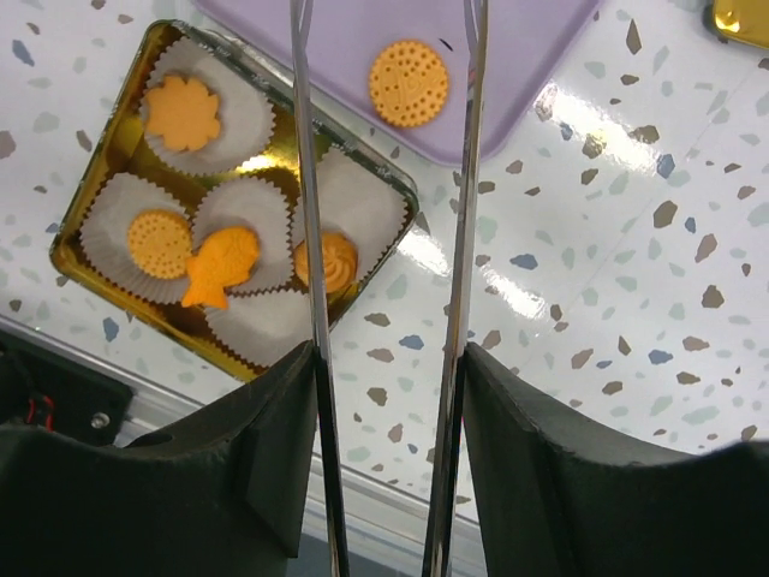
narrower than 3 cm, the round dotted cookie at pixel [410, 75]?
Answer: No
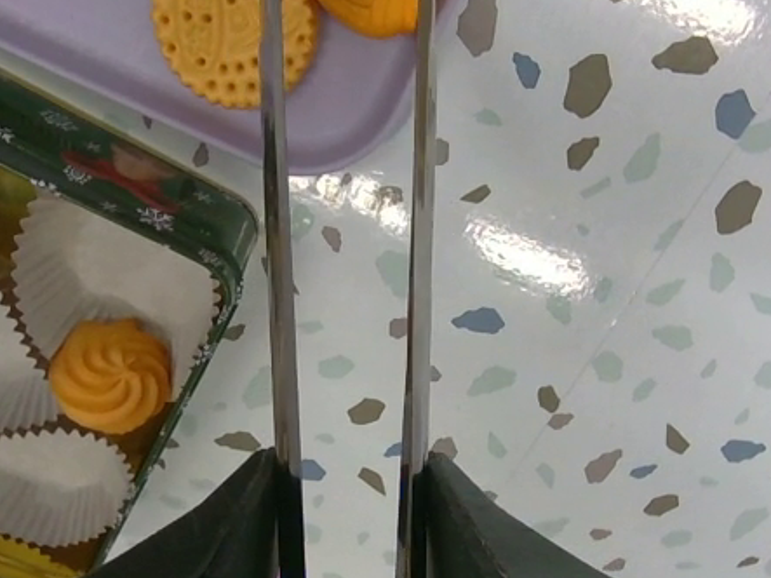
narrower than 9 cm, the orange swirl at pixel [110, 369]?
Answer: Yes
